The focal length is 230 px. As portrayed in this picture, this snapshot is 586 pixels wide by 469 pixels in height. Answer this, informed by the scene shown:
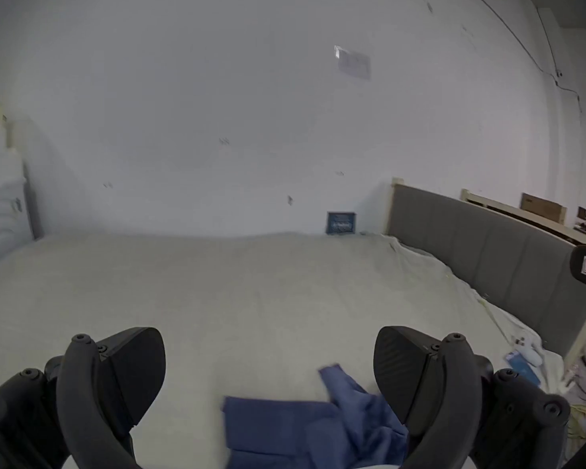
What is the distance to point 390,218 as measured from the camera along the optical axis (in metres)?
1.235

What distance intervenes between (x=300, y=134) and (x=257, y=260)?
2.204ft

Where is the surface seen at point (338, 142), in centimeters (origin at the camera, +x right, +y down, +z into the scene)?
(25.0, -49.3, 113.7)

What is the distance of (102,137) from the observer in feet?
2.630

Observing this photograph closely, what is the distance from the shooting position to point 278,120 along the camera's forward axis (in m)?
1.024

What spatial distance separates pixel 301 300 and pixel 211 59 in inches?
44.62

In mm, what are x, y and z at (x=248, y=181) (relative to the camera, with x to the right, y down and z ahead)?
(-221, -267, 1090)

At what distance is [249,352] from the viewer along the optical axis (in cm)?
44.4

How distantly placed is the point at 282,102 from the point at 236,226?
680mm

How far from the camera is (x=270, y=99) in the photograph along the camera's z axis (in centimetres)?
97.4

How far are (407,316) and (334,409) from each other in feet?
1.198

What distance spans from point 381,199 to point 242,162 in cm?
84.9

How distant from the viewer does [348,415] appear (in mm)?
313

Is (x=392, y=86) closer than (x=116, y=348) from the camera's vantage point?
No

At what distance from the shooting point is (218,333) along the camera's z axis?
48.0cm

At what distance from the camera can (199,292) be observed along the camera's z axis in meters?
0.619

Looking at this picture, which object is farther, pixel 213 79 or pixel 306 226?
pixel 306 226

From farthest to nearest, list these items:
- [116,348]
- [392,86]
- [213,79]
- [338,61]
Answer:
[392,86] → [338,61] → [213,79] → [116,348]

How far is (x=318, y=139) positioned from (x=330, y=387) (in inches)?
42.45

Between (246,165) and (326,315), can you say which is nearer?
(326,315)

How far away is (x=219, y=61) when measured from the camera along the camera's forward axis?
0.841 metres

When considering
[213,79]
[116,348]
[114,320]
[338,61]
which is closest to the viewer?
[116,348]

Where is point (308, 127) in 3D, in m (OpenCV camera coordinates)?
(0.090, -0.547, 1.073)
